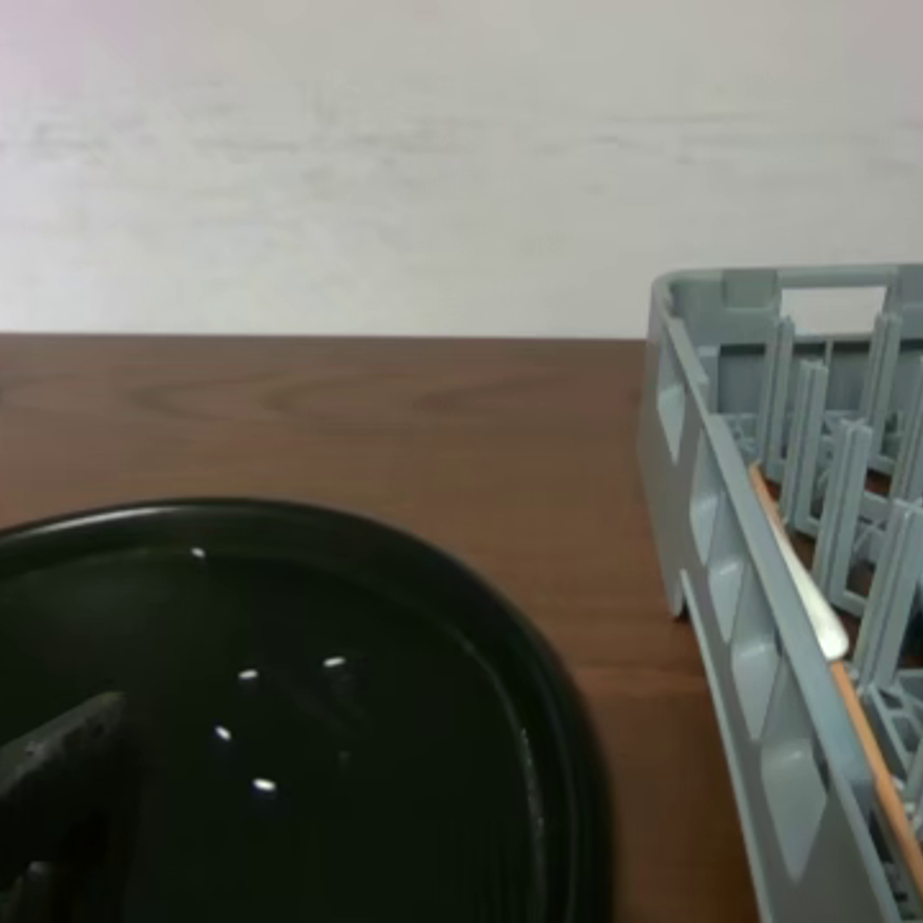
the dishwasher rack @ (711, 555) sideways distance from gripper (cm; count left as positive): -4.9
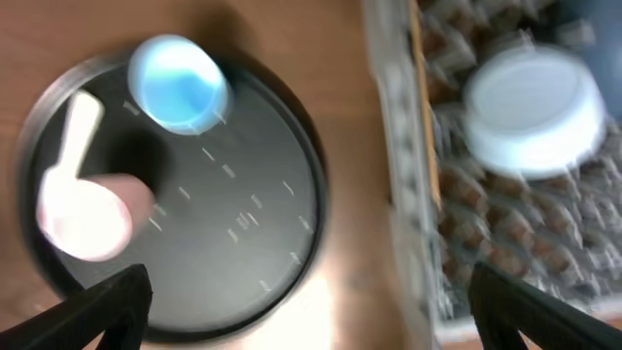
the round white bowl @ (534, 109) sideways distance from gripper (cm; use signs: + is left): -19.3
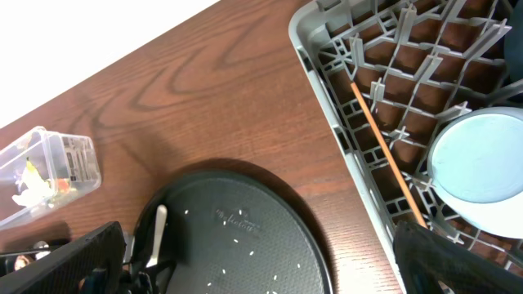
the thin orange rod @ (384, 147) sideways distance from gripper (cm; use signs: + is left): -14.9
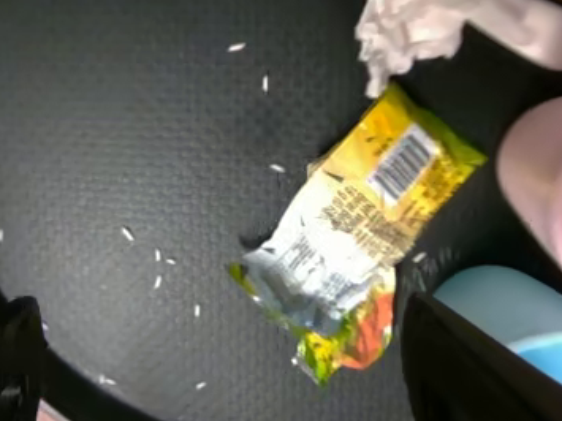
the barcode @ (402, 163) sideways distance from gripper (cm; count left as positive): -7.4
